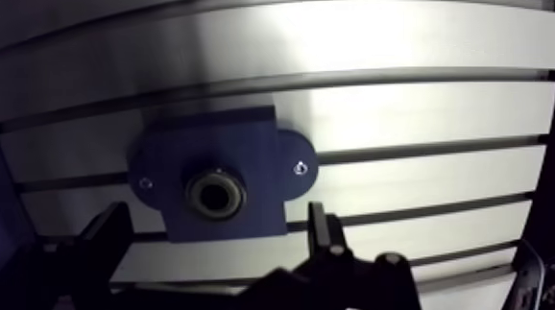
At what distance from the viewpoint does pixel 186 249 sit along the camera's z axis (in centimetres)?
25.6

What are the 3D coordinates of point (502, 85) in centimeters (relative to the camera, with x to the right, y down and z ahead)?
(14.7, -4.7, 20.6)

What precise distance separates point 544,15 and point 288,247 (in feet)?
0.799

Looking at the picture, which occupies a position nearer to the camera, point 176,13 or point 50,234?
point 176,13

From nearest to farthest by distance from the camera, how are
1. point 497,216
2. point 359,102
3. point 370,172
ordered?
point 359,102 < point 370,172 < point 497,216

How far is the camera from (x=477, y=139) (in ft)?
0.742

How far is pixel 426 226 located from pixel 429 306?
8.4cm

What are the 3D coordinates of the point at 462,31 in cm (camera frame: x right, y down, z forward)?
(11.0, -7.5, 19.1)

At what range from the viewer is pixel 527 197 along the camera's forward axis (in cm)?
24.9

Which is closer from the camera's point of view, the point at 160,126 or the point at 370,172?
the point at 160,126

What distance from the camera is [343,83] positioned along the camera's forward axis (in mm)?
209

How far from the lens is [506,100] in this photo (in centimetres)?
21.0

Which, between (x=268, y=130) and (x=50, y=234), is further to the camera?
(x=50, y=234)

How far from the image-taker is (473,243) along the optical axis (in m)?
0.263

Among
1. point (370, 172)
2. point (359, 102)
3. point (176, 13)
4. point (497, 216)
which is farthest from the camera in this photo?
point (497, 216)

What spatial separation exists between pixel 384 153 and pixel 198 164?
11.7cm

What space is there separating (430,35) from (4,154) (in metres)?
0.300

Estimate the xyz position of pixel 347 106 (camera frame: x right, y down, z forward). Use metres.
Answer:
(0.041, -0.029, 0.212)

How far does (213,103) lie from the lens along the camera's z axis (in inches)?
8.24

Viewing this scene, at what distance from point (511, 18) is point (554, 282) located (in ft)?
6.583

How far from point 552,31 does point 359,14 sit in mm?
141

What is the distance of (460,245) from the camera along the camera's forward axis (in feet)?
0.862

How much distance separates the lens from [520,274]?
0.910ft
